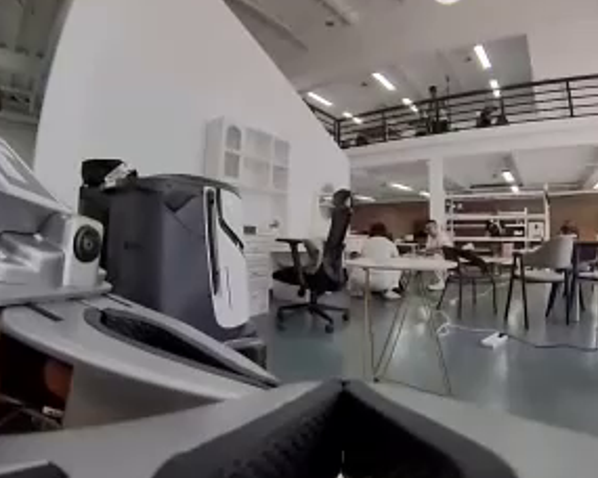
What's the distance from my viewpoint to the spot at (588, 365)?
1.33 metres.

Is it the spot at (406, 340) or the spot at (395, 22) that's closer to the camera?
The spot at (406, 340).

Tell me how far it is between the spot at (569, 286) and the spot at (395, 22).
6.41 metres.

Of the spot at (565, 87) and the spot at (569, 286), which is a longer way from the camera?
The spot at (565, 87).

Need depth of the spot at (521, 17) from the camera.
4.28 metres.

